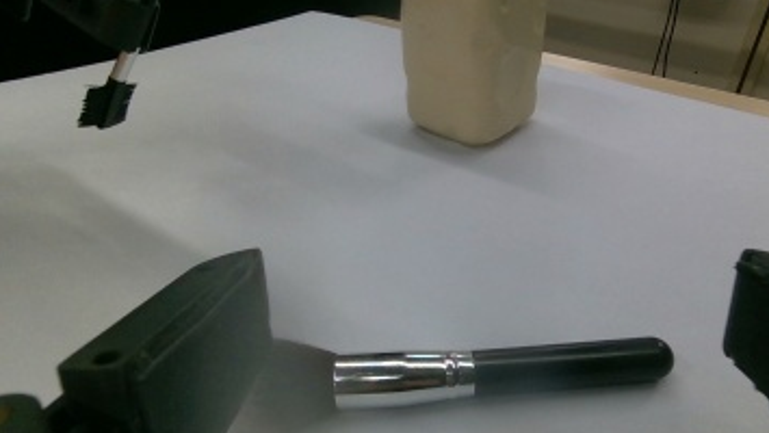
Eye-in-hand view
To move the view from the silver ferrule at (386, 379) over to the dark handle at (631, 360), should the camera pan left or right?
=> Right.
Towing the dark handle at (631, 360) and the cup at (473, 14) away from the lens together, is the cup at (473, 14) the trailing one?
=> No.
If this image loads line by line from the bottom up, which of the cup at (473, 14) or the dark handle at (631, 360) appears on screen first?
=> The dark handle.
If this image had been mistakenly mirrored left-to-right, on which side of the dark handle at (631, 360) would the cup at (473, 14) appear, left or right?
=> Right.
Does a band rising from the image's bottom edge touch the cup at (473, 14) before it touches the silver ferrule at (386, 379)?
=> No.
